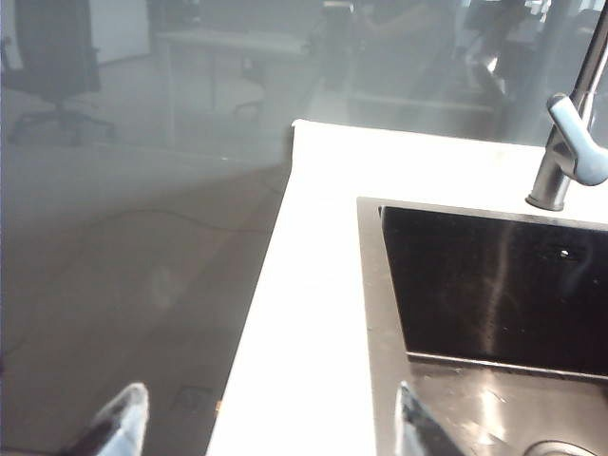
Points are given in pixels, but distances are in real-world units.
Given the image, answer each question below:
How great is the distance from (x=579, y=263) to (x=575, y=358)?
13.7 centimetres

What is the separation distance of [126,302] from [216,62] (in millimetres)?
414

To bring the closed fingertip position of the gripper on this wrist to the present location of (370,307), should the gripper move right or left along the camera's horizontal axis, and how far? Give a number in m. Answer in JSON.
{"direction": "right", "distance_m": 0.051}

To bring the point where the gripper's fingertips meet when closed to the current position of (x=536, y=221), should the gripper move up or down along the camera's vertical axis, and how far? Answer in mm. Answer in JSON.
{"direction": "up", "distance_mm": 46}

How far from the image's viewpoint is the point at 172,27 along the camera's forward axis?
551 millimetres

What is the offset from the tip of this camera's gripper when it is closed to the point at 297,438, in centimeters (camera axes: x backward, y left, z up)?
(-11.1, -0.2, -6.2)

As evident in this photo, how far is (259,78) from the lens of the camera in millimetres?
575

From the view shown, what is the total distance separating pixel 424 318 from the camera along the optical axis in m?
0.533

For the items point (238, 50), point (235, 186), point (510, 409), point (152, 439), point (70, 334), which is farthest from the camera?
point (152, 439)

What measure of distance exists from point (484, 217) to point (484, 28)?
25.7 centimetres

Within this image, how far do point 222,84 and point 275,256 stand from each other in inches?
12.57

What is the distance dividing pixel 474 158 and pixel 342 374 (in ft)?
1.473

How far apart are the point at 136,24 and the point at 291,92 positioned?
0.694 ft

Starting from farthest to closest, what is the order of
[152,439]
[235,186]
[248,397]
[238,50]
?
[152,439], [235,186], [238,50], [248,397]

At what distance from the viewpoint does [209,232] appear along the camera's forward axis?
66.3cm

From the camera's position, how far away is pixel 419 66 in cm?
57.8

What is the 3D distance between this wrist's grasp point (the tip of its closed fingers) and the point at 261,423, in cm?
13.0

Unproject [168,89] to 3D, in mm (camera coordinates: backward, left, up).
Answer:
(-581, 192, 187)

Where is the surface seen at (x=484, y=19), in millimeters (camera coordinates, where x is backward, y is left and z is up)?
(-551, -218, 267)

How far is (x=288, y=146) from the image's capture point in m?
0.611

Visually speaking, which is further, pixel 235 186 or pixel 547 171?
pixel 235 186

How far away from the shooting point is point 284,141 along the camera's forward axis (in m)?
0.608

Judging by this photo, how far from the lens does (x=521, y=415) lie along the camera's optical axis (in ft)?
1.609

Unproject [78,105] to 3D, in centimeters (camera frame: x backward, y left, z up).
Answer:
(-59.2, 31.9, 16.8)

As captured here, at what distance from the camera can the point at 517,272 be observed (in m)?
0.505

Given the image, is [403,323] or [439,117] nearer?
[403,323]

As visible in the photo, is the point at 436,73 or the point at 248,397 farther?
the point at 436,73
